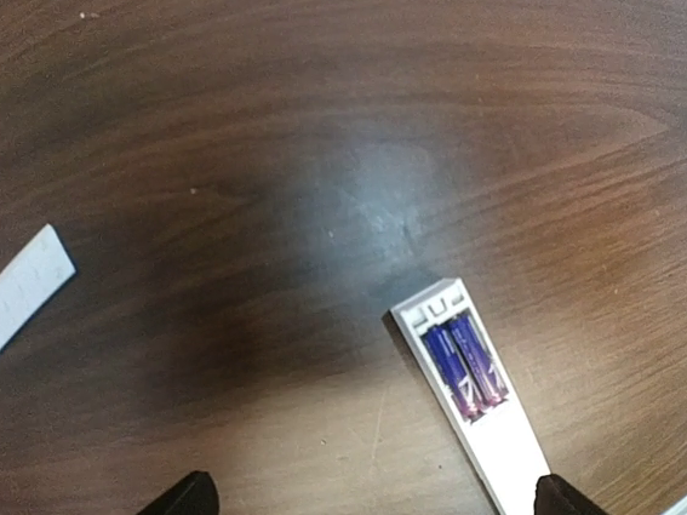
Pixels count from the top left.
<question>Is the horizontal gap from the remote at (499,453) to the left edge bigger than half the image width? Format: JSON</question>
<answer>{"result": "yes"}</answer>
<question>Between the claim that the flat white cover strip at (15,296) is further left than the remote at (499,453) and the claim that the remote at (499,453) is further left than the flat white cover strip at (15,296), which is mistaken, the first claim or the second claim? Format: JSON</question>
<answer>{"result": "the second claim"}</answer>
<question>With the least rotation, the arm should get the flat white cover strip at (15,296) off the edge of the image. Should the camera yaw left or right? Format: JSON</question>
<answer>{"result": "right"}</answer>
